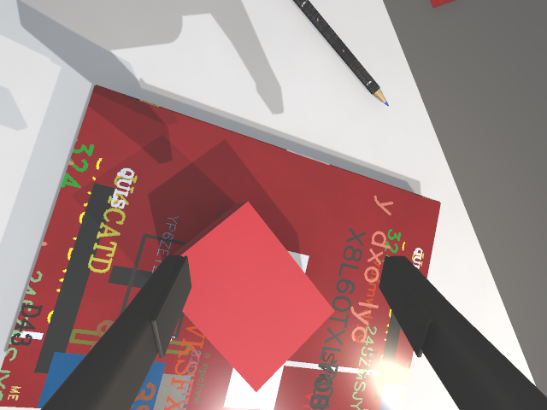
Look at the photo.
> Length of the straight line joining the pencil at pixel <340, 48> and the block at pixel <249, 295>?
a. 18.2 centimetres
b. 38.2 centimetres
a. 18.2 centimetres
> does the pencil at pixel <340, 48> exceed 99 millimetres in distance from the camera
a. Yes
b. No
a. Yes
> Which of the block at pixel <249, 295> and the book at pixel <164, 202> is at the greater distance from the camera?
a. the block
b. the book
b. the book
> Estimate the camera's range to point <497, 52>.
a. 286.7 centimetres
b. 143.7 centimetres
b. 143.7 centimetres
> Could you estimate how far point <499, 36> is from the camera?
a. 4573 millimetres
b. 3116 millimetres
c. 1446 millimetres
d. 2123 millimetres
c. 1446 millimetres
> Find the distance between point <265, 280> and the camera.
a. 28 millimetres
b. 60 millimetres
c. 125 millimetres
c. 125 millimetres
